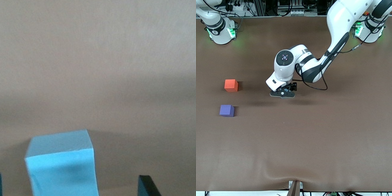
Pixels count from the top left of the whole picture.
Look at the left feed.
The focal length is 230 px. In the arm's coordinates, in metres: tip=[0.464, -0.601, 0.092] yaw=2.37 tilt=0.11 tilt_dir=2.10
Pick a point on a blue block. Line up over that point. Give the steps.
Blue block: pixel (63, 176)
Where the gripper would land: (68, 172)
Gap right in the image ≈ -0.006 m
Gap up in the image ≈ -0.003 m
Image right, in the arm's axes = (cos(yaw), sin(yaw)) = (cos(2.37), sin(2.37)) = (-0.717, 0.697)
Image up, in the arm's axes = (-sin(yaw), cos(yaw)) = (-0.697, -0.717)
Move = gap right * image right + gap up * image up = -0.006 * (-0.717, 0.697) + (-0.003) * (-0.697, -0.717) = (0.006, -0.002) m
Target = tip + move = (0.464, -0.601) + (0.006, -0.002) = (0.470, -0.603) m
Distance to move = sqrt(0.006^2 + (-0.002)^2) = 0.006 m
Lined up to begin with (within 0.02 m)? 0.006 < 0.02, so yes
